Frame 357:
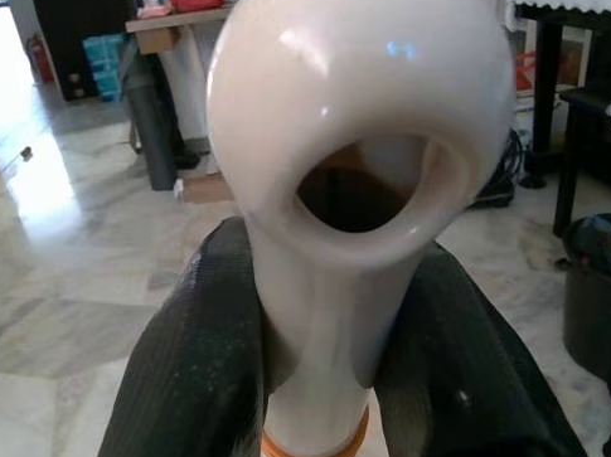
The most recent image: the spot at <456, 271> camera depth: 7.7 cm
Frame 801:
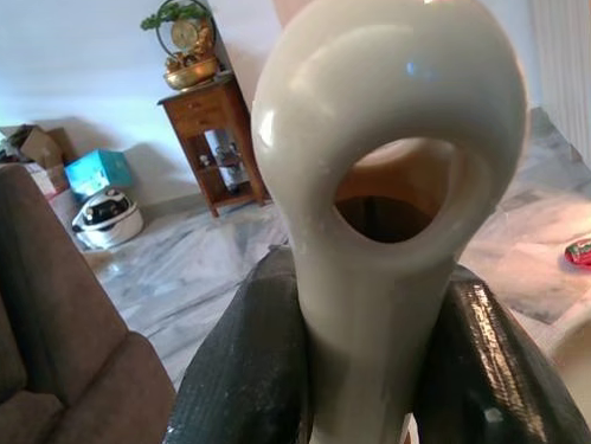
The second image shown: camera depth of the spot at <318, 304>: 6.6 cm
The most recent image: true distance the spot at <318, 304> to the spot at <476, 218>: 2.4 cm
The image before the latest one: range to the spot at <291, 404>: 8.8 cm
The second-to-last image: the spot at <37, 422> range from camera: 106.7 cm
